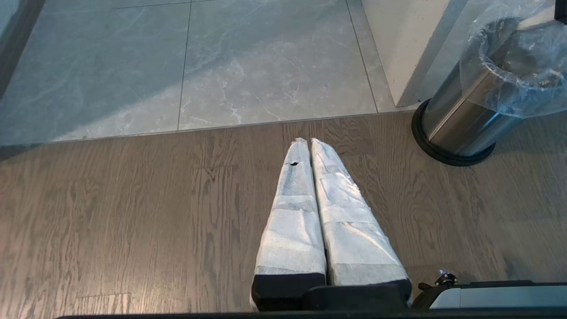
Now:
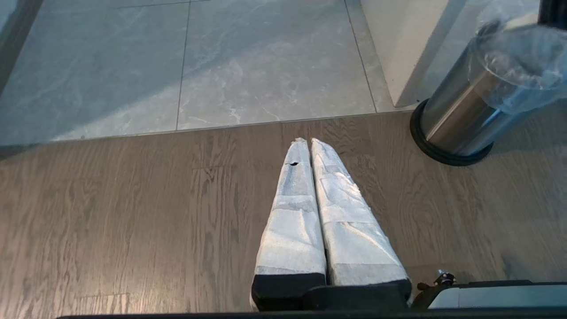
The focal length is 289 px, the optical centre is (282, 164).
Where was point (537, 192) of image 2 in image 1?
[538, 192]
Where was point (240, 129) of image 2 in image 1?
[241, 129]
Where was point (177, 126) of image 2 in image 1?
[178, 127]
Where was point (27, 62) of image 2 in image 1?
[29, 62]
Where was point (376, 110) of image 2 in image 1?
[377, 110]
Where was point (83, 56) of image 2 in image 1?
[84, 56]
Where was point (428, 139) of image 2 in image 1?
[429, 139]
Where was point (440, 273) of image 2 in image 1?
[441, 273]
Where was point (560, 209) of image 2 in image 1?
[562, 210]
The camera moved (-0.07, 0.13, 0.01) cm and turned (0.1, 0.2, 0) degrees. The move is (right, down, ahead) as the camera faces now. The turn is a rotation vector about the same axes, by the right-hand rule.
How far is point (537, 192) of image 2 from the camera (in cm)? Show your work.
In image 1: (538, 192)
Lens distortion: small
Corrected for the turn = (538, 192) rotated by (-0.1, -0.2, 0) degrees = (536, 192)
Disparity in x = 536 - 537 = -1 px, too small to triangulate
Estimated depth ~ 75.2 cm
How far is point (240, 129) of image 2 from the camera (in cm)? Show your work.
In image 1: (241, 129)
Lens distortion: small
Corrected for the turn = (241, 129) rotated by (-0.1, -0.2, 0) degrees = (240, 129)
Disparity in x = 240 - 240 = 0 px, too small to triangulate
Estimated depth ~ 86.5 cm
